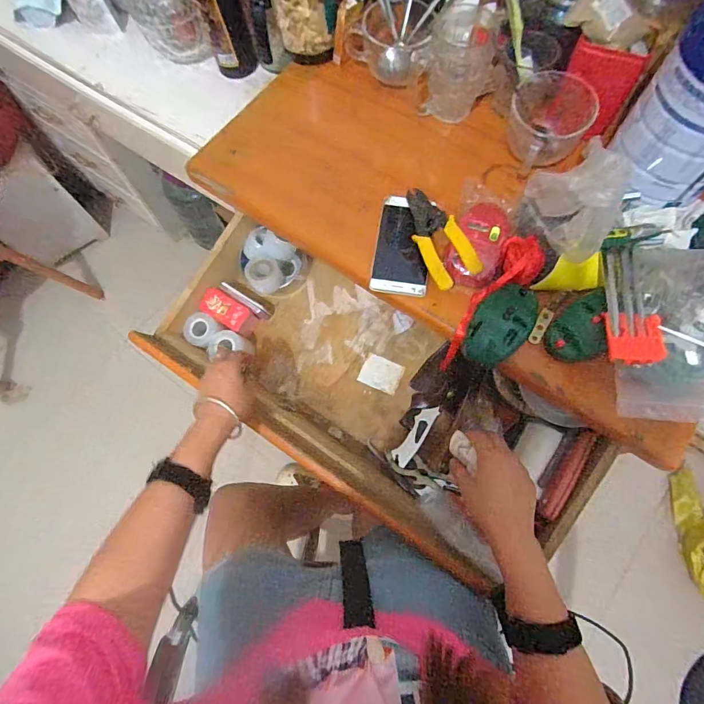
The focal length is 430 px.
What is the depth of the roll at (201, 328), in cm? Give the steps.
Endpoints: (209, 316), (189, 343)
True size: about 5.6 cm
Size in pixels = sqrt((209 - 189)^2 + (343 - 316)^2) = 34 px
Distance from the camera = focal length * true size / size in pixels = 430 * 5.6 / 34 = 70.8 cm
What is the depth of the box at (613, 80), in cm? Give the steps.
Endpoints: (615, 49), (584, 138)
True size: about 11.7 cm
Size in pixels = sqrt((615 - 584)^2 + (138 - 49)^2) = 94 px
Distance from the camera = focal length * true size / size in pixels = 430 * 11.7 / 94 = 53.5 cm
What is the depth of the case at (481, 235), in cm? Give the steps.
Endpoints: (492, 202), (462, 285)
True size: about 11.0 cm
Size in pixels = sqrt((492 - 462)^2 + (285 - 202)^2) = 88 px
Distance from the camera = focal length * true size / size in pixels = 430 * 11.0 / 88 = 53.8 cm
